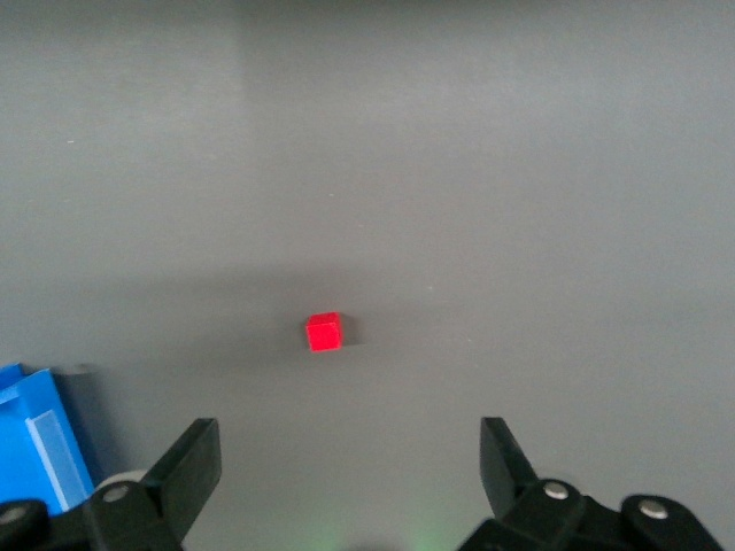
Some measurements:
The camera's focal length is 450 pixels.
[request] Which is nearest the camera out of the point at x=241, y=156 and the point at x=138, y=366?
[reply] The point at x=241, y=156
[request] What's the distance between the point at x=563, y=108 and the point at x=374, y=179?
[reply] 0.222 meters
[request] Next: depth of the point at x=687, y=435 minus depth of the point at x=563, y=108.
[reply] 0.109 meters
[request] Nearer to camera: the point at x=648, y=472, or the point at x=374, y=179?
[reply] The point at x=374, y=179
